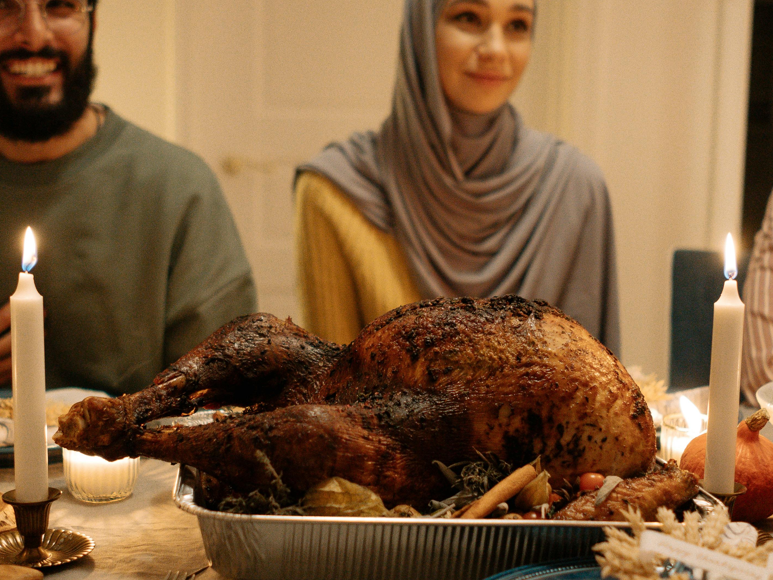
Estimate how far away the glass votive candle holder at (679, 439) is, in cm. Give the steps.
Edges: (677, 413), (677, 460)
Physical span: about 5.6 cm
Span in pixels = 460 - 413 = 47 px
Focal length: about 900 px
Distance from the camera = focal length * physical span / span in pixels = 900 * 5.6 / 47 = 107.2 cm
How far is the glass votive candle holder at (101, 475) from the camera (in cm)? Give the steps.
Edges: (64, 473), (136, 482)
Physical span: about 8.1 cm
Span in pixels = sqrt((136 - 64)^2 + (482 - 473)^2) = 73 px
Distance from the camera = focal length * physical span / span in pixels = 900 * 8.1 / 73 = 99.9 cm
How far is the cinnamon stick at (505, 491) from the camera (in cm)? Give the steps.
Edges: (460, 518), (540, 458)
Physical span: about 9.1 cm
Span in pixels = sqrt((540 - 460)^2 + (518 - 458)^2) = 100 px
Distance from the camera = focal length * physical span / span in pixels = 900 * 9.1 / 100 = 81.9 cm
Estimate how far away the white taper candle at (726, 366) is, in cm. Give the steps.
Edges: (733, 238), (718, 495)
Physical span: about 23.2 cm
Span in pixels = sqrt((733 - 718)^2 + (495 - 238)^2) = 257 px
Distance from the camera = focal length * physical span / span in pixels = 900 * 23.2 / 257 = 81.2 cm
